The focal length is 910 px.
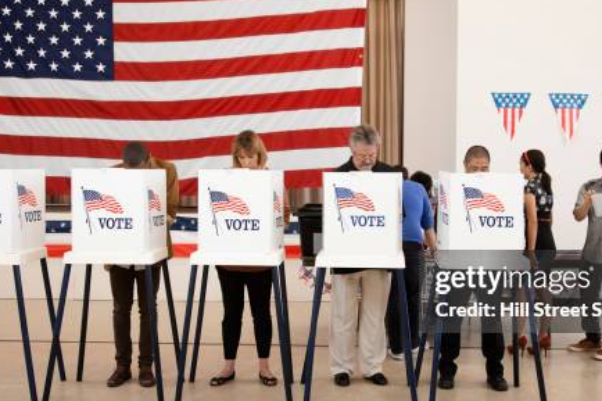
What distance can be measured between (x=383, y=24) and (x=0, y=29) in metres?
3.58

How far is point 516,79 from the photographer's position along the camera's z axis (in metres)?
7.14

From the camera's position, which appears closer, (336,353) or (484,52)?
(336,353)

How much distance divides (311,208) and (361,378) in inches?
39.3

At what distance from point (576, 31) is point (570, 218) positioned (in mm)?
1488

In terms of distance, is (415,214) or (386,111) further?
(386,111)

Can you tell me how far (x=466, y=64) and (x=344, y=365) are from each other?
3.29 metres

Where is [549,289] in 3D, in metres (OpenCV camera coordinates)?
(1.37, 0.49, 4.94)

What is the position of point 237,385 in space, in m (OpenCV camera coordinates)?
(-0.33, 0.95, 4.71)

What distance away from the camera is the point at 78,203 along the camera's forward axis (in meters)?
4.20

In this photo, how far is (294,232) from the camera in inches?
301

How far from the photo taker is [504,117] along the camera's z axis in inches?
281

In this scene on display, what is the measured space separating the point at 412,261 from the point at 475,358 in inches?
31.2

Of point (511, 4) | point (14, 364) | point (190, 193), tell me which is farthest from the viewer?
point (190, 193)

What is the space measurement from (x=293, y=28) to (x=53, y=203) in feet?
10.1

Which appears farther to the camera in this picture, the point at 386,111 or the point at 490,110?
the point at 386,111

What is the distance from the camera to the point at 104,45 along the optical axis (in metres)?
8.30

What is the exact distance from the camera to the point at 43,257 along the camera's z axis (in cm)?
469

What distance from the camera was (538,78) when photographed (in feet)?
23.3

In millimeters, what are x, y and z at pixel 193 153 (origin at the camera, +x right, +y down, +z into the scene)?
(-973, -428, 8286)

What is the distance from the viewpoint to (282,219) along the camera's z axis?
14.7ft

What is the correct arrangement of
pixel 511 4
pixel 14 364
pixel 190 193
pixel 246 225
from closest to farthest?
1. pixel 246 225
2. pixel 14 364
3. pixel 511 4
4. pixel 190 193

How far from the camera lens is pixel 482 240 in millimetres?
4034
